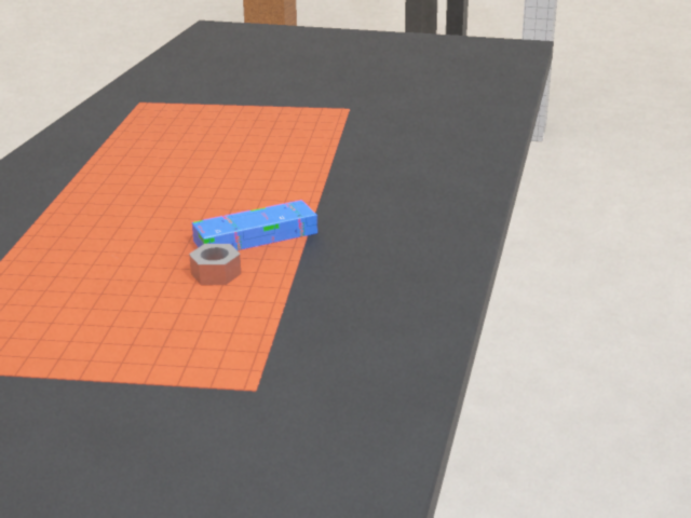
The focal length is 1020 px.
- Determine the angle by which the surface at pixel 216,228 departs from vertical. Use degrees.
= 90
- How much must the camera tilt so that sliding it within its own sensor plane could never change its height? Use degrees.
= 62
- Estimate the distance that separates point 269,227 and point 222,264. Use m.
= 0.084
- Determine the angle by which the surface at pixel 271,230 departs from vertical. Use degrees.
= 1
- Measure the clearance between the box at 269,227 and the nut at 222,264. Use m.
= 0.012
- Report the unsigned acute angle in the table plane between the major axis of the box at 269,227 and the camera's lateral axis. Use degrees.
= 25
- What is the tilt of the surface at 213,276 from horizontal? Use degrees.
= 90
